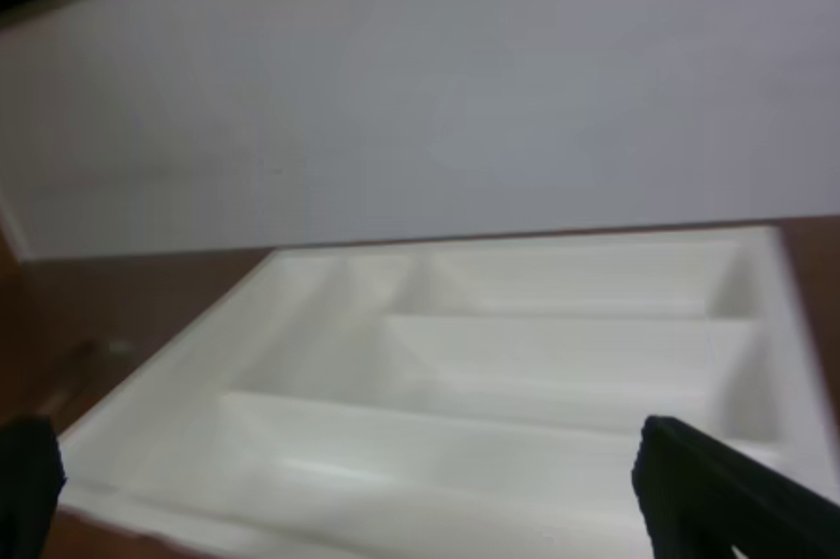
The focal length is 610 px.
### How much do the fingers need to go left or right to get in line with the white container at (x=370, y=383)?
0.7 inches to the right

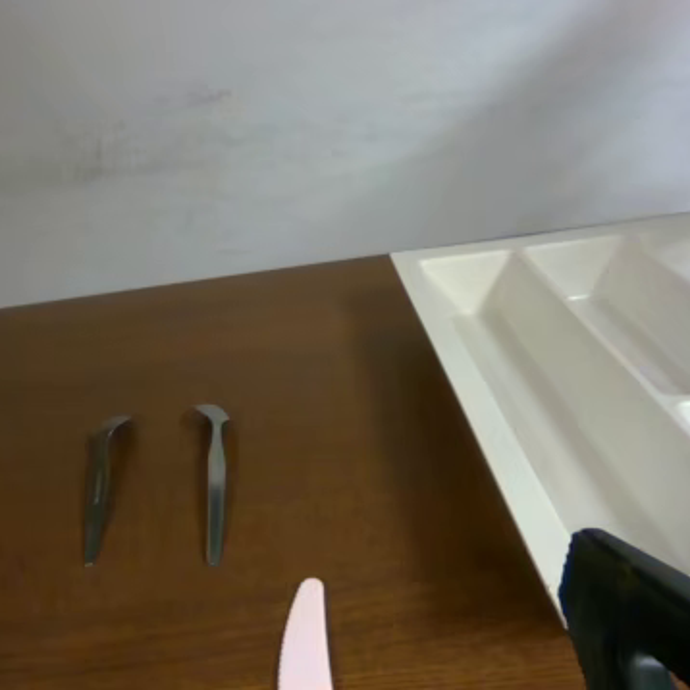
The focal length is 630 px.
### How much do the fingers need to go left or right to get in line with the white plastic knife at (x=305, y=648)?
0.6 inches to the right

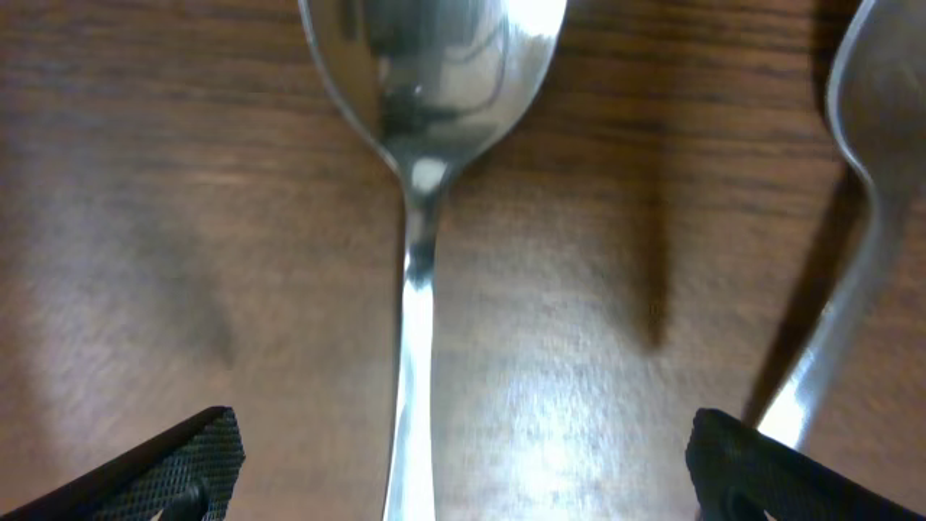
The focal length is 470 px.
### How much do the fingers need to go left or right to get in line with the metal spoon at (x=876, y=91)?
2.8 inches to the right

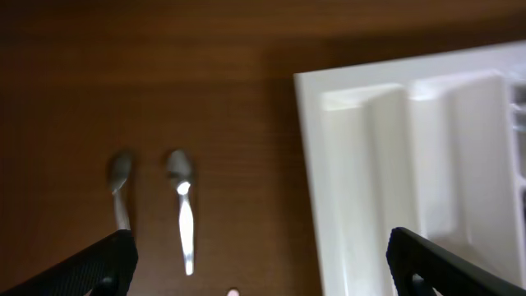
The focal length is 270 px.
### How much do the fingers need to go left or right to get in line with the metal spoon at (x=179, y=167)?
3.6 inches to the left

